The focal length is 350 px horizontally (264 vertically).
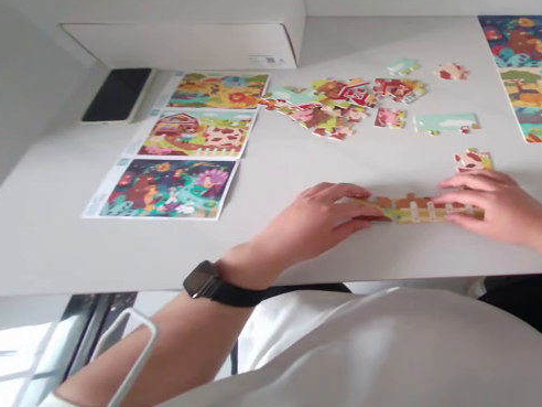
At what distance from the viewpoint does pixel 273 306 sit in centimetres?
62.9

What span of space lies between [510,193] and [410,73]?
0.375 meters

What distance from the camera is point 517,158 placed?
1.476 ft

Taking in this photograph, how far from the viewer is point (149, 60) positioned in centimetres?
70.5

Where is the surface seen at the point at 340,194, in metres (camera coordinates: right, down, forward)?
(0.086, -0.013, 0.446)

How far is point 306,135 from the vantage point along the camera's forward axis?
0.563m

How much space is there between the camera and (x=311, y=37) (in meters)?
0.660

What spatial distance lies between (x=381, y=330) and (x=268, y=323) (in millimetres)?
260

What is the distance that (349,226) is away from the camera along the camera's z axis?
0.440 meters

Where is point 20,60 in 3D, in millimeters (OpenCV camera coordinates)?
(-497, -401, 859)

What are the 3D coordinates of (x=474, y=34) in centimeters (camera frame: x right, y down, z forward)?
(41.0, -46.6, 57.6)

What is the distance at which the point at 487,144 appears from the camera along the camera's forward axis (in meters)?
0.469

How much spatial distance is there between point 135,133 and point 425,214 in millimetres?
493

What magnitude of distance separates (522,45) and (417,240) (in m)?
0.590

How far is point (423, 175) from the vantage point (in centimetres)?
47.8

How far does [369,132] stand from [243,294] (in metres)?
0.343

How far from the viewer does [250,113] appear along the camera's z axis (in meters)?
0.612
